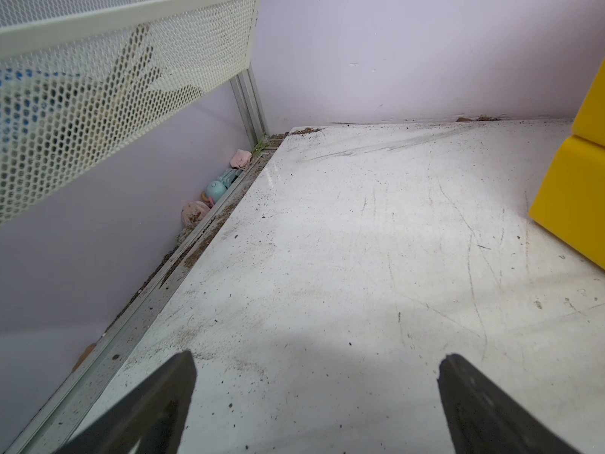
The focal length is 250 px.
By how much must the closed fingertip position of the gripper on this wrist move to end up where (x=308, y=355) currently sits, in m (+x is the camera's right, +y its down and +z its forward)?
(-0.002, 0.036, 0.087)

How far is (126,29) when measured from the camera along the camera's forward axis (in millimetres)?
131

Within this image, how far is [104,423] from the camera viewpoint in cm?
6.6

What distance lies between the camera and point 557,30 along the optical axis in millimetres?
270

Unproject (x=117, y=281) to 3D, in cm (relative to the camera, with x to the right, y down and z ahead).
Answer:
(-20.5, 5.7, 30.0)

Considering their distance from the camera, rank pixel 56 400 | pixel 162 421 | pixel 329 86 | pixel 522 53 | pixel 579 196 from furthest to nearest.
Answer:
pixel 329 86
pixel 522 53
pixel 56 400
pixel 579 196
pixel 162 421

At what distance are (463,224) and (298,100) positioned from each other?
33.4 cm

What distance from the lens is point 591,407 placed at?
0.129m

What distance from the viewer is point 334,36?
0.361 metres

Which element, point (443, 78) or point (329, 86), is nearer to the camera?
point (443, 78)

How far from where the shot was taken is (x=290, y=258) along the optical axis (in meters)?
0.250

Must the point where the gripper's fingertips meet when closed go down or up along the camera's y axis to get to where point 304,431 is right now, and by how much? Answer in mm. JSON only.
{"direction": "down", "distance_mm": 64}

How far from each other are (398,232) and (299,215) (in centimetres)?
10.9

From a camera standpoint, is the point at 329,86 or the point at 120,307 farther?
the point at 329,86

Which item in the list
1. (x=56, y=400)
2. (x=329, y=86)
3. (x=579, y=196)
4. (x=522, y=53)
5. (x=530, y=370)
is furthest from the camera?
(x=329, y=86)

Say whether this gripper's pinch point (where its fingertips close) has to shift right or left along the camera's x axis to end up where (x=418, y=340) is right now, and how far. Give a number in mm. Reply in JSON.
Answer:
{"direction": "right", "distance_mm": 74}

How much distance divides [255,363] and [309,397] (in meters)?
0.045

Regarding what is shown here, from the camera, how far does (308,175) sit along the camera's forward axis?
1.131ft

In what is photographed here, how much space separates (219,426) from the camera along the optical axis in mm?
166

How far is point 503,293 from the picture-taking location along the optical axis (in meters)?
0.180

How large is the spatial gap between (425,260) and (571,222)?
106 millimetres

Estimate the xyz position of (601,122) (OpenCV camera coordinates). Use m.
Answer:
(0.182, -0.060, 0.142)

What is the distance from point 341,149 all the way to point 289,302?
24.2 centimetres

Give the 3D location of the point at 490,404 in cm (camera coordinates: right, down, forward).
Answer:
(5.4, 4.8, 7.0)

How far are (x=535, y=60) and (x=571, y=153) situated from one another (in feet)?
0.731

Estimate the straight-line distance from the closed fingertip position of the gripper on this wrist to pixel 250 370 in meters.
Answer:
0.109

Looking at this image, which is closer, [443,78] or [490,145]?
[490,145]
